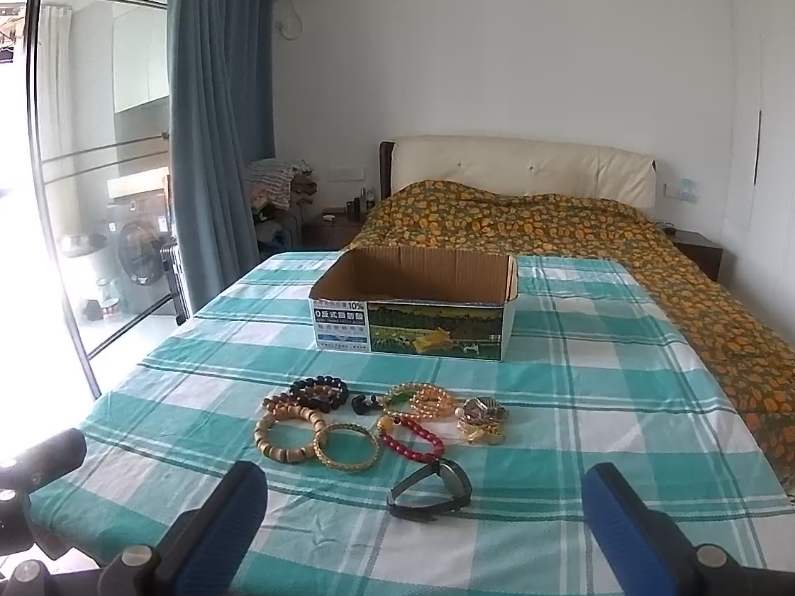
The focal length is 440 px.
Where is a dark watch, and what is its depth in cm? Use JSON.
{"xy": [455, 479], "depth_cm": 36.5}
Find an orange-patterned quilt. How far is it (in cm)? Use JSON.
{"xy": [786, 402], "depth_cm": 87.5}
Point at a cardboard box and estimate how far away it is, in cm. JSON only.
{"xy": [352, 310], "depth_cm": 58.8}
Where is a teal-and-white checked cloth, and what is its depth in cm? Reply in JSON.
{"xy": [597, 380], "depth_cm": 53.7}
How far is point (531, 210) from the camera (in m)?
2.290
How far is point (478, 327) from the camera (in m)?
0.568
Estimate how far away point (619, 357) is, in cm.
58.4
